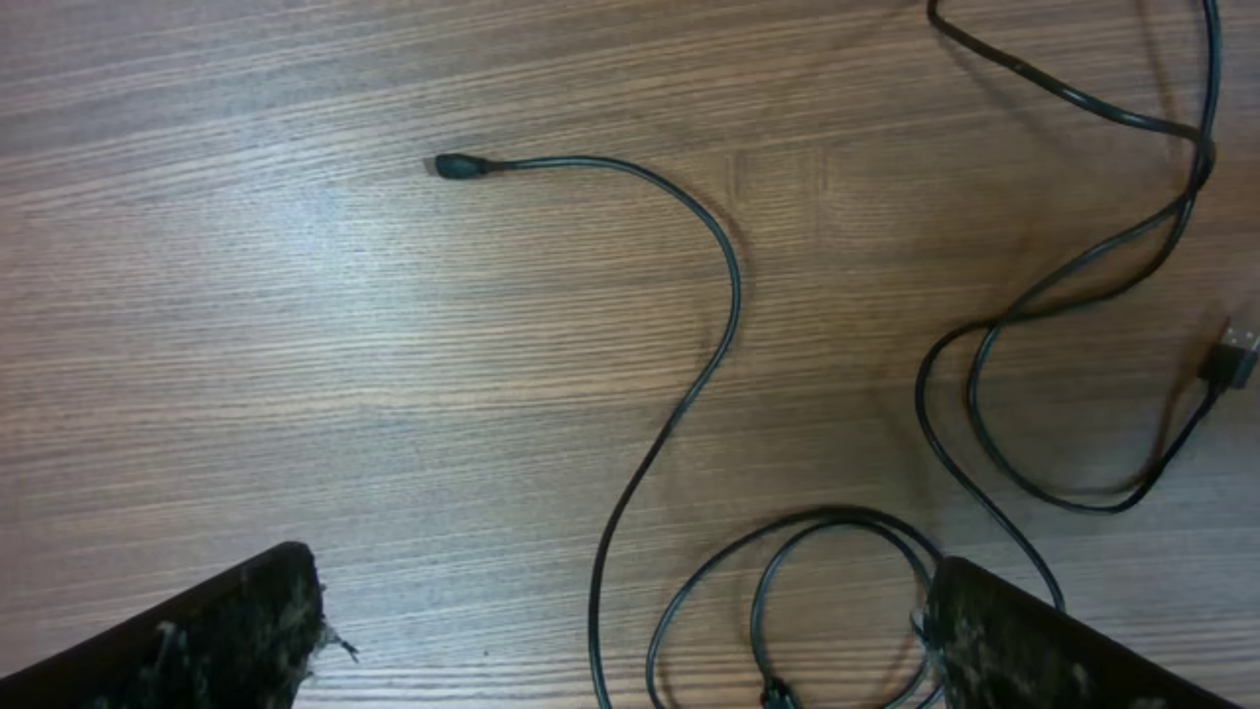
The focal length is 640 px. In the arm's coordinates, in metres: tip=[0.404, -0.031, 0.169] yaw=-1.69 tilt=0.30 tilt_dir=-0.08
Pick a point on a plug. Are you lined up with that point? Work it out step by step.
Plug: pixel (1227, 365)
Spot straight below the gripper: (635, 371)
Error right in the picture ~ 0.253 m
Error up in the picture ~ 0.006 m
Picture right, in the arm's axes = (cos(yaw), sin(yaw)) = (cos(-1.69), sin(-1.69)) = (-0.119, -0.993)
Picture up, in the arm's axes = (-sin(yaw), cos(yaw)) = (0.993, -0.119)
Move = error right * picture right + error up * picture up = 0.253 * (-0.119, -0.993) + 0.006 * (0.993, -0.119) = (-0.024, -0.252) m
Target = tip + move = (0.404, -0.031) + (-0.024, -0.252) = (0.380, -0.283) m
Distance to move = sqrt((-0.024)**2 + (-0.252)**2) = 0.253 m
Lined up (within 0.02 m)? 0.253 >= 0.02, so no
